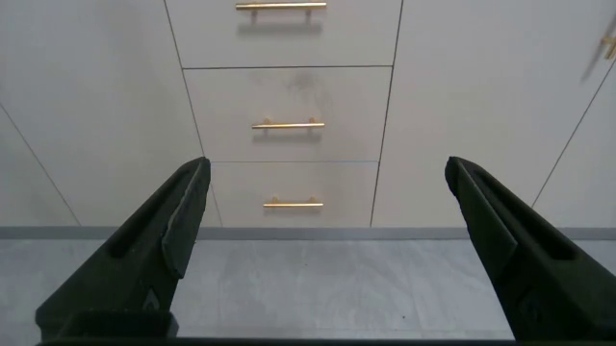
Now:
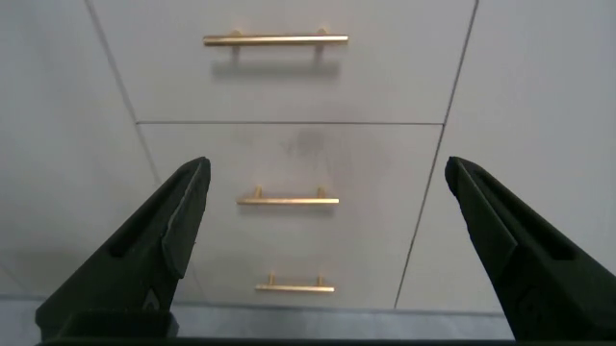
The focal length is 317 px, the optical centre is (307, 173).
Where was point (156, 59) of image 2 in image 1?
[202, 21]
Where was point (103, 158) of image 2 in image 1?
[156, 98]
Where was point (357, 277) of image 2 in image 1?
[341, 198]
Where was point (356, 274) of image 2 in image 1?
[340, 195]
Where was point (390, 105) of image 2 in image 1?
[356, 52]
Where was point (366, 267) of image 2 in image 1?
[347, 189]
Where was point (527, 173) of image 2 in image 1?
[454, 102]
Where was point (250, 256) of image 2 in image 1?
[259, 181]
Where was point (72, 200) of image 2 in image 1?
[127, 135]
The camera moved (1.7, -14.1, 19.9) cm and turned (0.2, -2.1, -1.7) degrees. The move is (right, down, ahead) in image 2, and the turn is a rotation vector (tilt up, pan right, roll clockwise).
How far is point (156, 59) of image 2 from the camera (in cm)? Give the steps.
Match in image 1: (202, 21)
Lens distortion: small
Without the rotation = (202, 21) rotated by (-0.2, 2.1, 1.7) degrees = (219, 21)
Parallax in x = 219 - 156 = 63 px
Pixels from centre = 219 - 307 = -88 px
Depth = (focal length * move right - pixels from centre * move ahead) / parallax = (317 * 1.7 - (-88) * 19.9) / 63 = (538.9 - (-1751.2)) / 63 = 2290.1 / 63 = 36.4 cm
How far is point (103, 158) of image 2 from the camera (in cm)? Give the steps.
Match in image 1: (156, 98)
Lens distortion: small
Without the rotation = (156, 98) rotated by (-0.2, 2.1, 1.7) degrees = (172, 96)
Parallax in x = 172 - 103 = 69 px
Pixels from centre = 172 - 307 = -135 px
Depth = (focal length * move right - pixels from centre * move ahead) / parallax = (317 * 1.7 - (-135) * 19.9) / 69 = (538.9 - (-2686.5)) / 69 = 3225.4 / 69 = 46.7 cm
